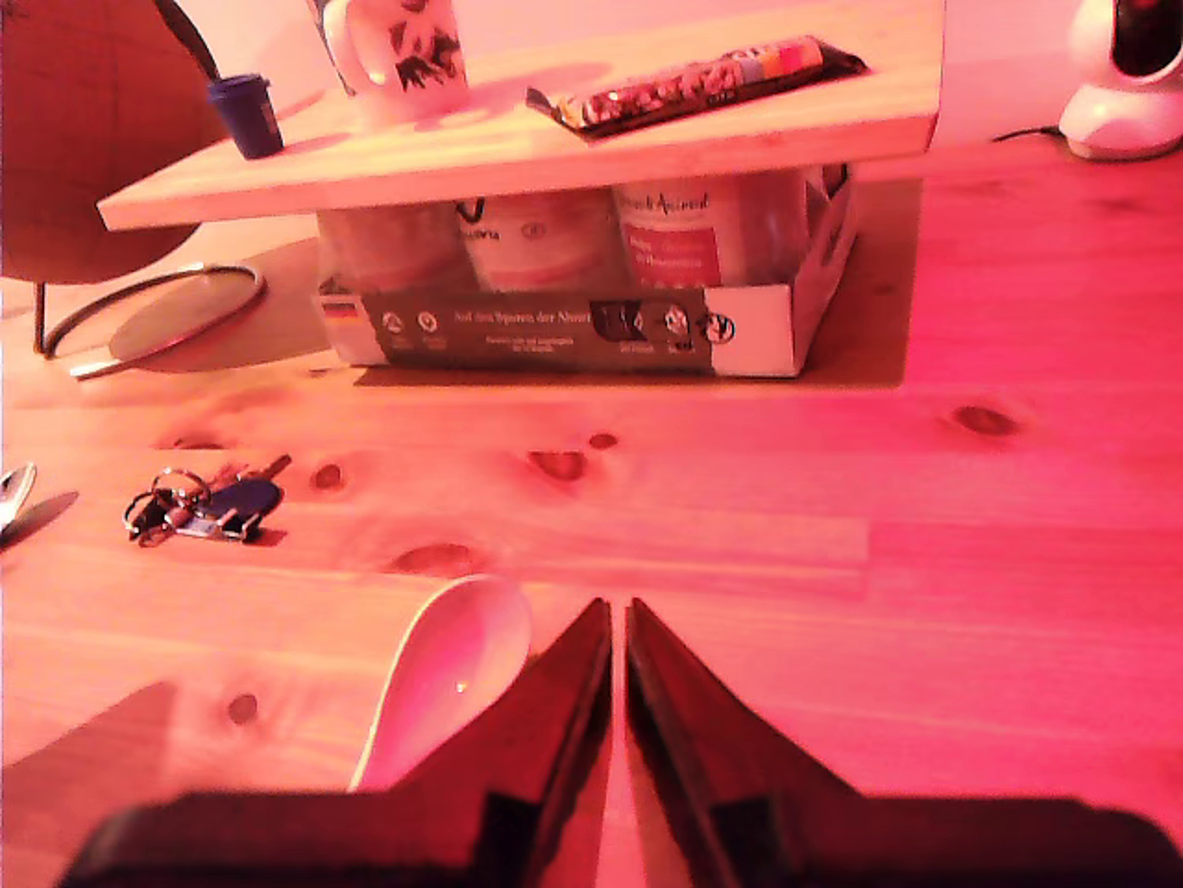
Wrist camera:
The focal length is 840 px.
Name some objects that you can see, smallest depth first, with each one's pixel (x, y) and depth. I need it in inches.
white spoon: [470, 641], 12.4 in
wooden board: [943, 555], 13.0 in
wrapped snack bar: [736, 76], 15.6 in
wooden board: [498, 145], 17.0 in
cardboard tray: [760, 330], 17.6 in
metal spoon: [15, 487], 19.3 in
white mug: [402, 60], 19.4 in
small blue cup: [243, 100], 19.7 in
white security camera: [1128, 54], 22.6 in

